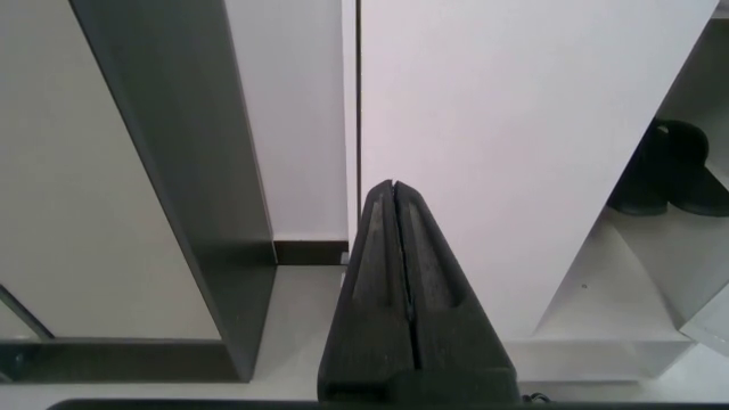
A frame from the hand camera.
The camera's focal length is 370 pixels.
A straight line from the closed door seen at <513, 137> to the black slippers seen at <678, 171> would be 271 millimetres long.
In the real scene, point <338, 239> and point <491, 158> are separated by 448 millimetres, point to point.
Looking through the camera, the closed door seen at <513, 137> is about 285 millimetres away.
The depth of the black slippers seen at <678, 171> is 418 millimetres.
